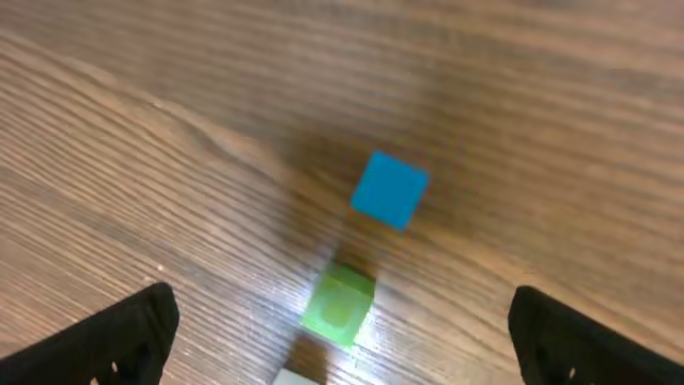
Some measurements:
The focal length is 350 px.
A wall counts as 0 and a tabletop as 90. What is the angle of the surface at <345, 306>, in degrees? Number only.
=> 87
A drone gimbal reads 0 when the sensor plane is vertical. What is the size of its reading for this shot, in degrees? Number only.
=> 84
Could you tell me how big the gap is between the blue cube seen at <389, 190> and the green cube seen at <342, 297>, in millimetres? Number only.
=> 30
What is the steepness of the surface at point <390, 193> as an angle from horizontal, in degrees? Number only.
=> 4
